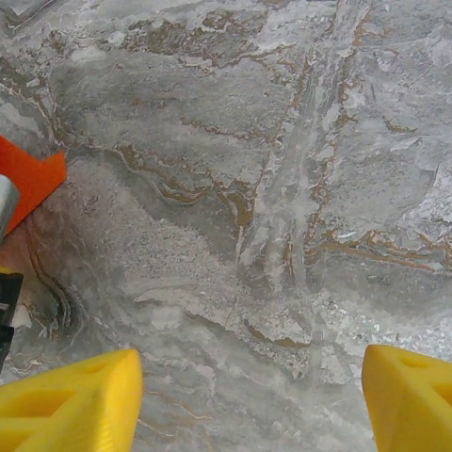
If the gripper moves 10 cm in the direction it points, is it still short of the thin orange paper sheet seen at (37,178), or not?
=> Yep.
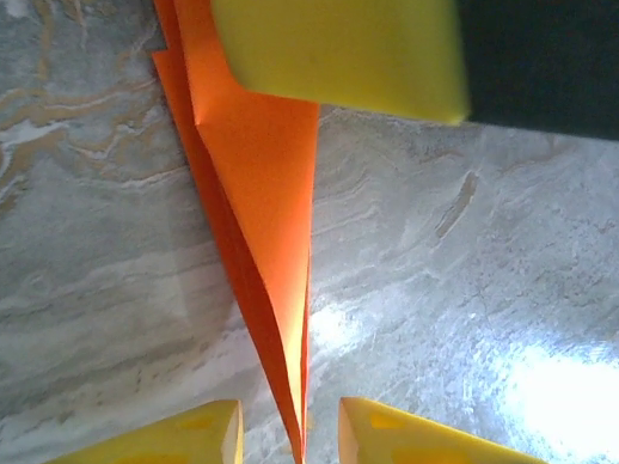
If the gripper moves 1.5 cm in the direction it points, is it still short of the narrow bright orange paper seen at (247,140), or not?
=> Yep.
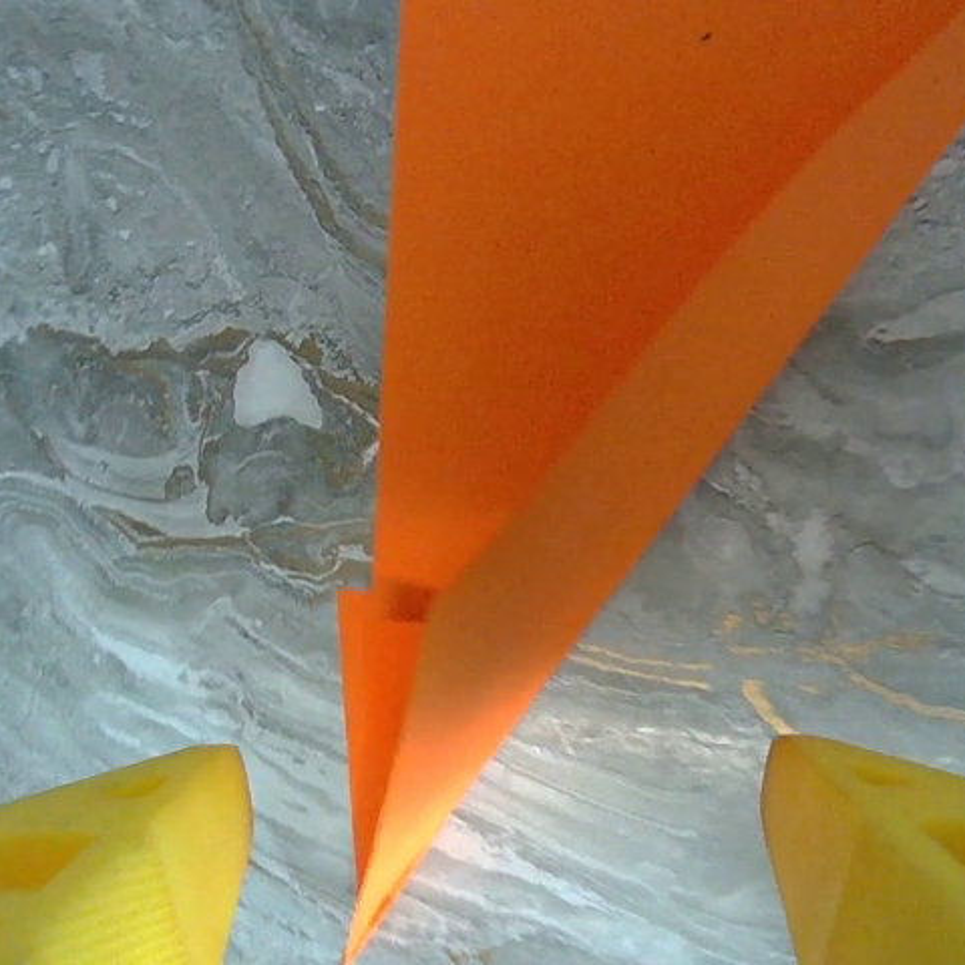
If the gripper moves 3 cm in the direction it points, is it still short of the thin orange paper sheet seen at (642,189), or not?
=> Yep.
